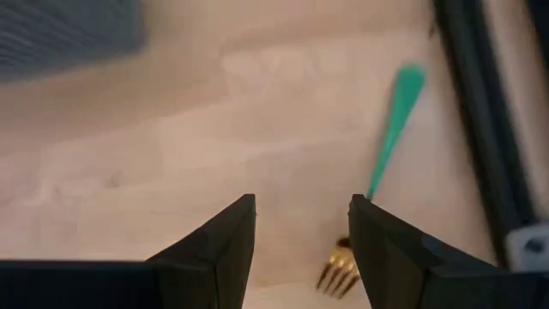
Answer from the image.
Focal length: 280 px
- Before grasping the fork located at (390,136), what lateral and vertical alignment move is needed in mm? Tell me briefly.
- Shift 68 mm right and 1 mm up.
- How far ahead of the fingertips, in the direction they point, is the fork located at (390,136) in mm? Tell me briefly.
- Looks like 89 mm.
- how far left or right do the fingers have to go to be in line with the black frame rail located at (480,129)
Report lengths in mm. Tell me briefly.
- Best guess: 121 mm right.
